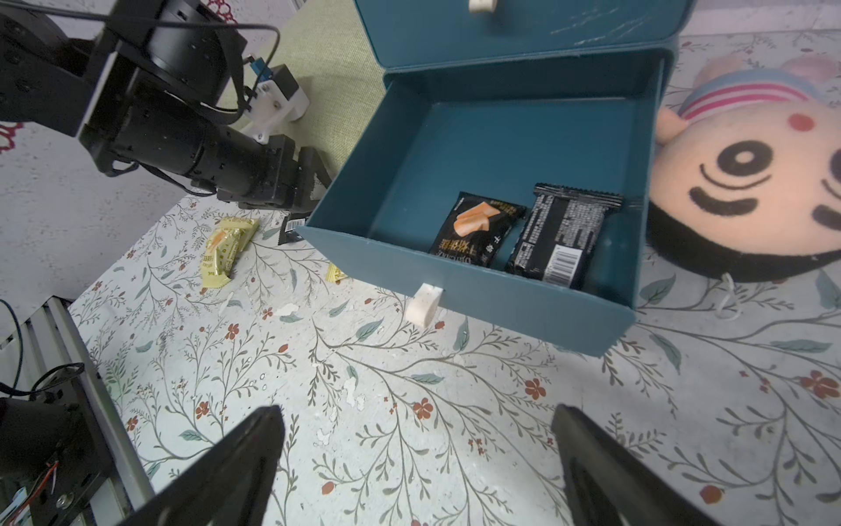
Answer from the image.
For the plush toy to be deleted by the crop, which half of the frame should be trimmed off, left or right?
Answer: Right.
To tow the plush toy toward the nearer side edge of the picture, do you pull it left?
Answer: No.
